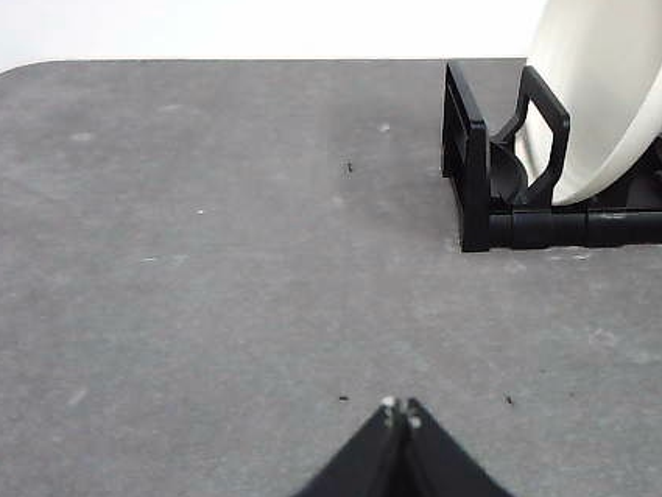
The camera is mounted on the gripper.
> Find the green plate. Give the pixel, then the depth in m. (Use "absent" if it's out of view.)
absent
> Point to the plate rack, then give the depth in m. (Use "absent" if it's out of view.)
(x=640, y=211), 0.41 m
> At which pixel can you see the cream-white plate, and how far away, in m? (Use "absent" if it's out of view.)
(x=631, y=45), 0.41 m
